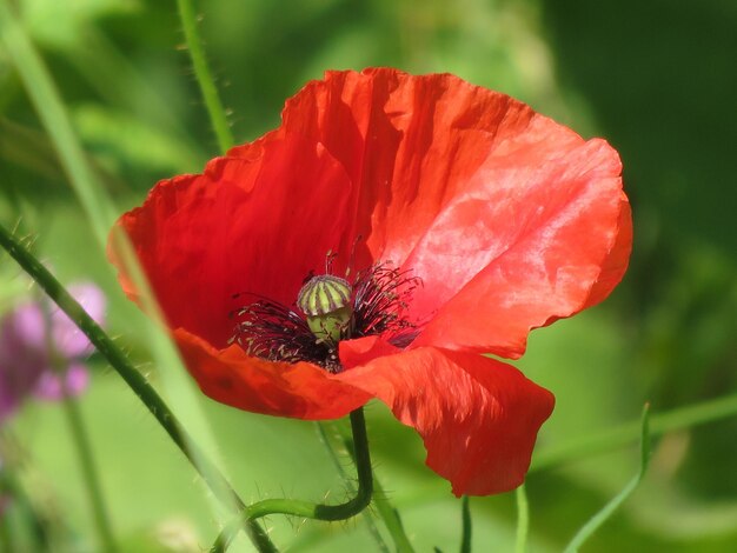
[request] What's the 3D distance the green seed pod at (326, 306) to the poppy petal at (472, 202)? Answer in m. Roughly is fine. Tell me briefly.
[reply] Somewhere around 0.03 metres.
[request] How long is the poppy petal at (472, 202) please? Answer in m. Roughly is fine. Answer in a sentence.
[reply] I'd put the poppy petal at (472, 202) at 0.05 metres.
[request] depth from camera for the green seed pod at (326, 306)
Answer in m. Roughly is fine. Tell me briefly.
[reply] Close to 0.29 metres.
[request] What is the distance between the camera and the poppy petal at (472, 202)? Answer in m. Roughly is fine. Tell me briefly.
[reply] Estimated at 0.30 metres.
